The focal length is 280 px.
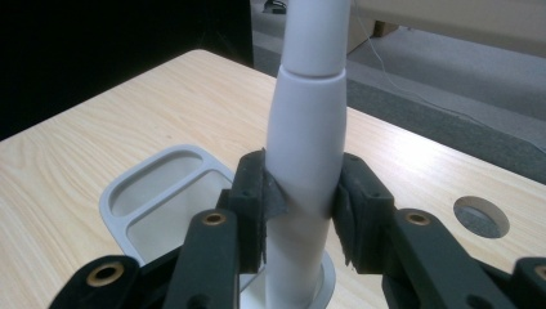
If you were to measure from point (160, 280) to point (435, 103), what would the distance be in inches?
65.42

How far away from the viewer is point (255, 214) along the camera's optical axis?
72 millimetres

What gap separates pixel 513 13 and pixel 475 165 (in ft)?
3.873

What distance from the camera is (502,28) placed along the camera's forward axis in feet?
3.709

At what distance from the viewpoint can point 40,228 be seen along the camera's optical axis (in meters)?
0.294

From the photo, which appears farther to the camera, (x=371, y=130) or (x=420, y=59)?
(x=420, y=59)

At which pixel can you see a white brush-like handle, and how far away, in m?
(307, 147), 0.080 m

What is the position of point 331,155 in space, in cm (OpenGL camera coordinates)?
(1.7, 0.0, -8.3)

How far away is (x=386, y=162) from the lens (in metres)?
0.334

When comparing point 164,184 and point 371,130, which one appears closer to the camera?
point 164,184

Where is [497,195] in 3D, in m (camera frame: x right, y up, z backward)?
(0.240, -0.043, -0.296)

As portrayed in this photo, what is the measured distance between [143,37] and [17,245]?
2.961 feet

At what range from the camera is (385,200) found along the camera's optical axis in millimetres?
72

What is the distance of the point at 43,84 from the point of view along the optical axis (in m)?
0.811

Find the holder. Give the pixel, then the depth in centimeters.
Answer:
(160,189), 19.6 centimeters

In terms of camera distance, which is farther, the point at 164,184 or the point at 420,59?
the point at 420,59

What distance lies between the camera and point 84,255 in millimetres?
271

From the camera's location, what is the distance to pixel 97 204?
1.024 ft

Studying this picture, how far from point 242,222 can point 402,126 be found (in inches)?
56.34
